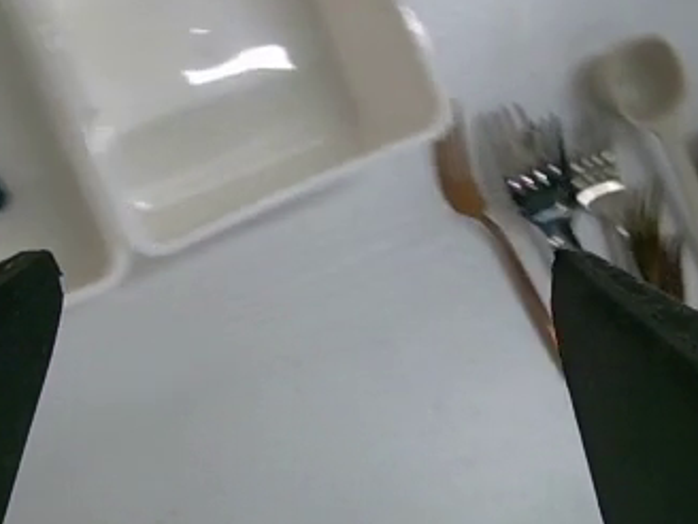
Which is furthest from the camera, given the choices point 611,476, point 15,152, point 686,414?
point 15,152

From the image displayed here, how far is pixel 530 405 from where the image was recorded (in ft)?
1.48

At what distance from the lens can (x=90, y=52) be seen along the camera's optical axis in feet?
1.25

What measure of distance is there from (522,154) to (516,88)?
36 mm

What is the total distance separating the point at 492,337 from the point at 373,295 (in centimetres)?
6.9

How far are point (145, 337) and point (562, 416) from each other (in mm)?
222

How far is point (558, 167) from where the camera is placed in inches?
17.20

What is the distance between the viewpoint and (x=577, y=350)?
0.14 metres

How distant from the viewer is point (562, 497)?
1.503 feet

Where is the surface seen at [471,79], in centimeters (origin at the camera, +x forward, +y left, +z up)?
(43.1, -6.4, 9.6)

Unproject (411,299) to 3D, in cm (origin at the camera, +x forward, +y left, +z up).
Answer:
(43.2, -3.2, -1.8)

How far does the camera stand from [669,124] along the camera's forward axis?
45.1cm

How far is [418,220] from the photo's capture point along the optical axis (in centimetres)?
43.0

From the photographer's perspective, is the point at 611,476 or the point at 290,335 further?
the point at 290,335

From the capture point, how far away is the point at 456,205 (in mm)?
432

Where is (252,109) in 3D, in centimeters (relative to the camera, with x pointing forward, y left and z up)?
(40.3, 4.7, 7.5)

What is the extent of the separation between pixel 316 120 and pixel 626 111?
0.551ft

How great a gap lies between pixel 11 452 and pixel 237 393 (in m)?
0.28

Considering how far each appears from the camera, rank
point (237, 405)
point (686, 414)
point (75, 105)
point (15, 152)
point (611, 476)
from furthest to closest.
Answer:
point (237, 405) > point (15, 152) > point (75, 105) > point (611, 476) > point (686, 414)

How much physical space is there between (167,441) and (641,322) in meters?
0.33

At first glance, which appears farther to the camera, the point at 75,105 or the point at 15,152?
the point at 15,152

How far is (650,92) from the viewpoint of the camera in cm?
44.3

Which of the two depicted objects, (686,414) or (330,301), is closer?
(686,414)
